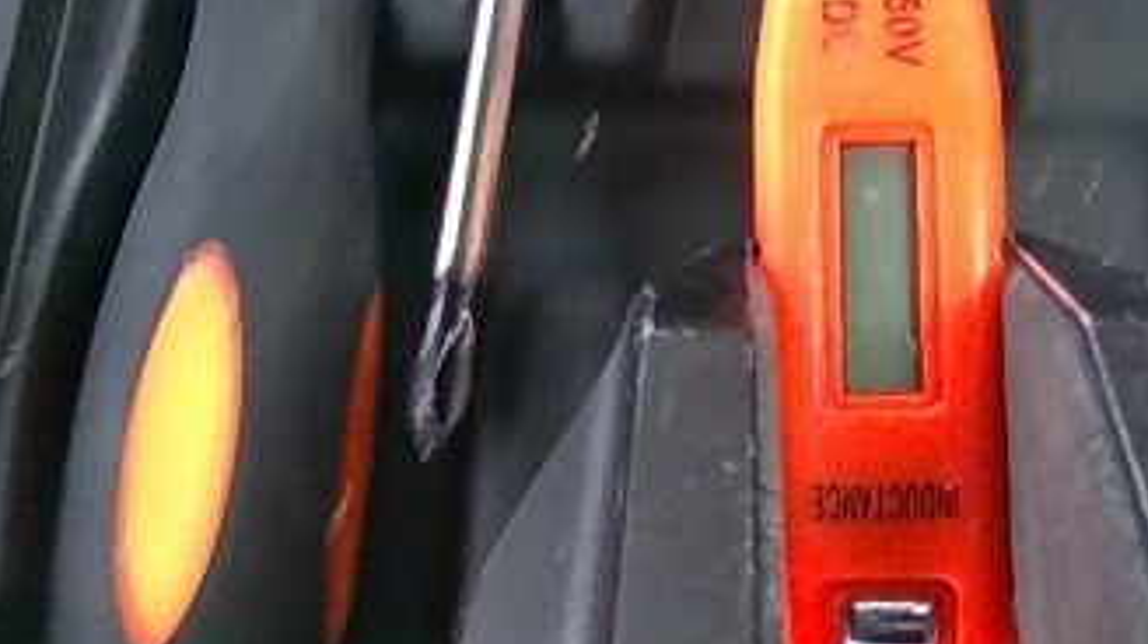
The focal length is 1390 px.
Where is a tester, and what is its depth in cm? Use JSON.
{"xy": [862, 180], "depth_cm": 9.0}
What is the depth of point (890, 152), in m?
0.090
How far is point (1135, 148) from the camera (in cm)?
12.9
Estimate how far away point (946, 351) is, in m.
0.090
